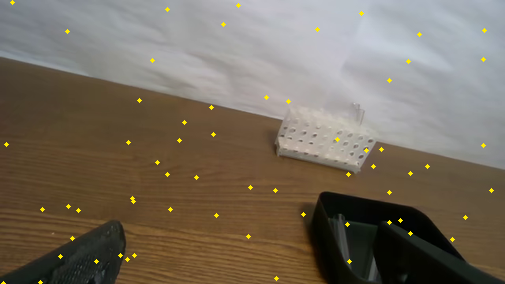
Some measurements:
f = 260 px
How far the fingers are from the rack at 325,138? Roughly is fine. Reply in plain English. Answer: About 44 centimeters straight-line.
